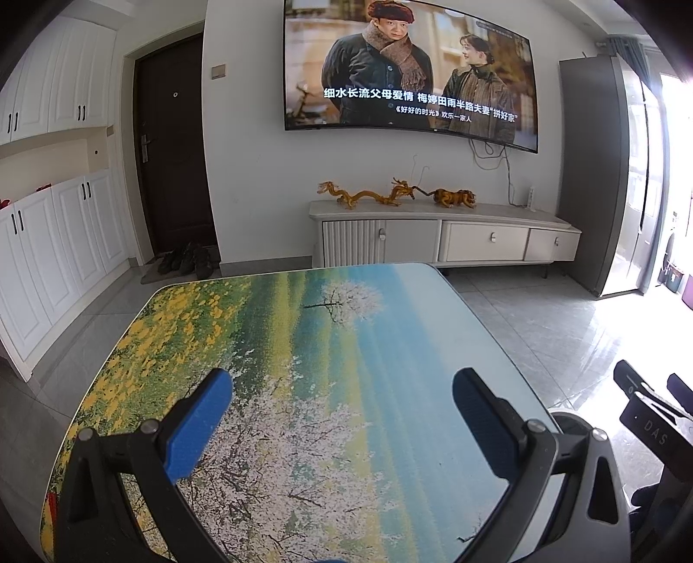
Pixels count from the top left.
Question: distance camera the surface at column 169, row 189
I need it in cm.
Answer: 172.7 cm

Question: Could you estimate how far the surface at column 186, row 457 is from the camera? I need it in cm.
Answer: 6.2 cm

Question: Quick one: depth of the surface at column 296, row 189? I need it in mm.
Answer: 1330 mm

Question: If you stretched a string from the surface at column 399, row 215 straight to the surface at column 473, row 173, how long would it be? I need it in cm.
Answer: 66.3 cm

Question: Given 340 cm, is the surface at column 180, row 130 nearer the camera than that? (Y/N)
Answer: Y

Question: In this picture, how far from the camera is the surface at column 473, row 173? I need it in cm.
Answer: 135.3 cm

